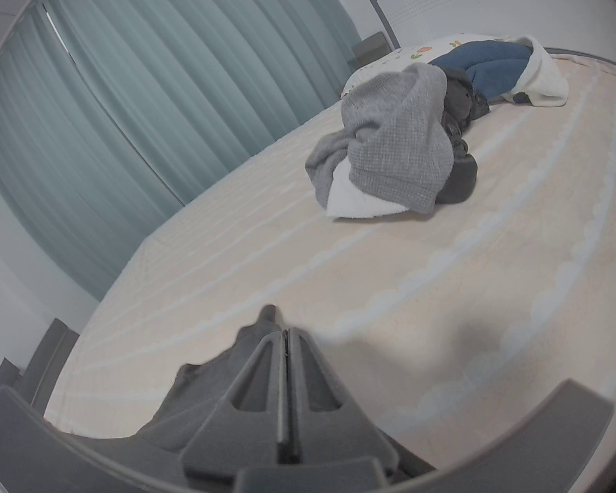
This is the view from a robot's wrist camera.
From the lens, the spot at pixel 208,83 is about 93 cm away.
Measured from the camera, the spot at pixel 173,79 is 84 cm away.
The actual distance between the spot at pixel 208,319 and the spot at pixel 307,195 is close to 24 cm.
